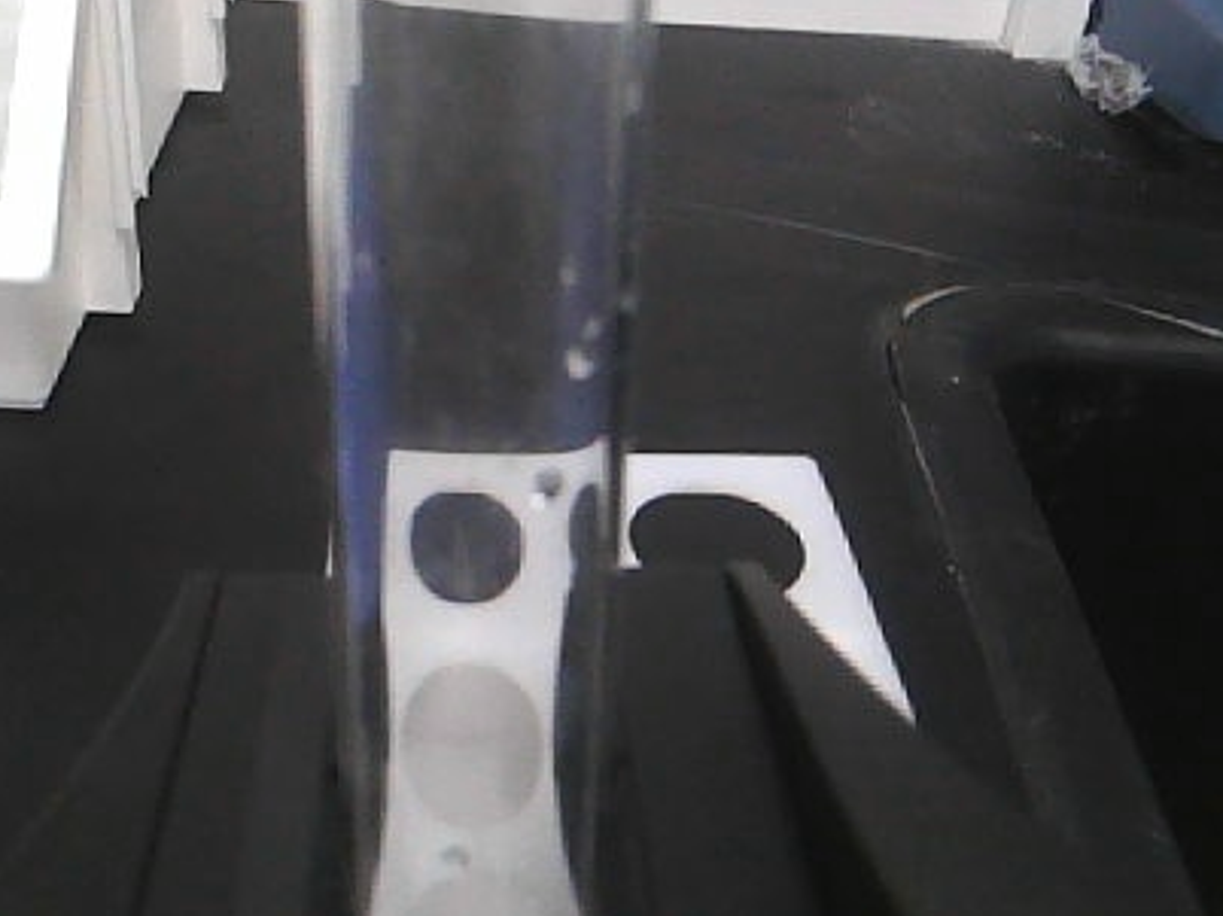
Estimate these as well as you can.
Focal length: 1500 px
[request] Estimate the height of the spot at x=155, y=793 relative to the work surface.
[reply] Its height is 0.161 m.
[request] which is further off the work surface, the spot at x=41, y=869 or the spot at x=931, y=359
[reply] It's the spot at x=41, y=869.
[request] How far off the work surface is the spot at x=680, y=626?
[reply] Its height is 0.157 m.
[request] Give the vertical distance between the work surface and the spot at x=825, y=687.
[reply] It's 0.163 m up.
